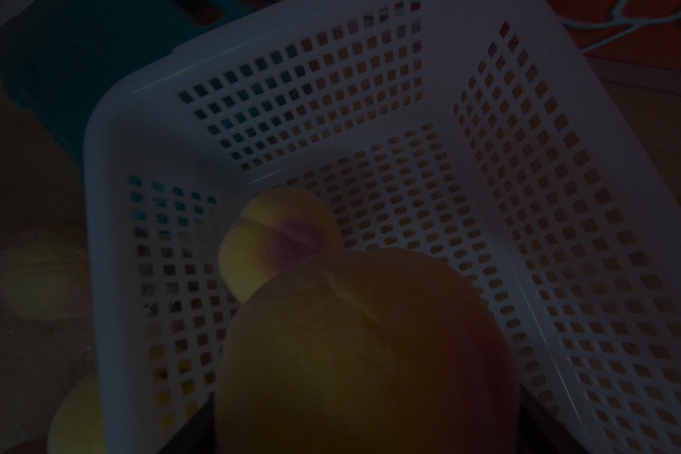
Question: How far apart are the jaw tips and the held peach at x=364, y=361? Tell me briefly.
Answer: 0.037 m in a straight line.

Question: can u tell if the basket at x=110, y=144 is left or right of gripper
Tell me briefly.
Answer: Should be left.

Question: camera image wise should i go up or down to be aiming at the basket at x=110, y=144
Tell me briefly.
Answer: Direction: up.

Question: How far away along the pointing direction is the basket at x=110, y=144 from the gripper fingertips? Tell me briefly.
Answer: That'd be 0.112 m.

